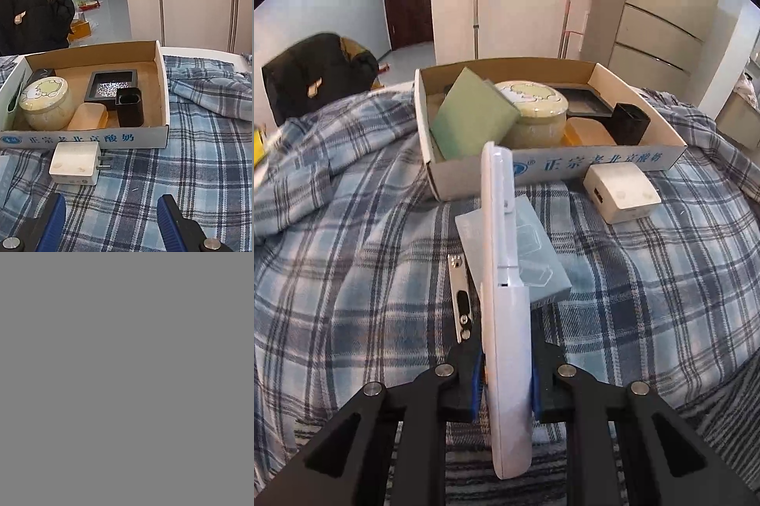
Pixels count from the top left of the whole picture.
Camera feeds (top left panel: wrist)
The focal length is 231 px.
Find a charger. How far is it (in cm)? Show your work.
Location: (76, 163)
Edges: (80, 142), (80, 184)
Apparent size = 184 - 142 = 42 px
True size: about 4.7 cm
Distance = focal length * true size / apparent size = 231 * 4.7 / 42 = 25.9 cm
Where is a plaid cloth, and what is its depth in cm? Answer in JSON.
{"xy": [222, 189], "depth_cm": 21.1}
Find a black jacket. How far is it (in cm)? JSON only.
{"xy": [24, 9], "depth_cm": 124.2}
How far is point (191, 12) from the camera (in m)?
1.349
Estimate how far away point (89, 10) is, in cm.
286.2
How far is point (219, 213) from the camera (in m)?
0.196
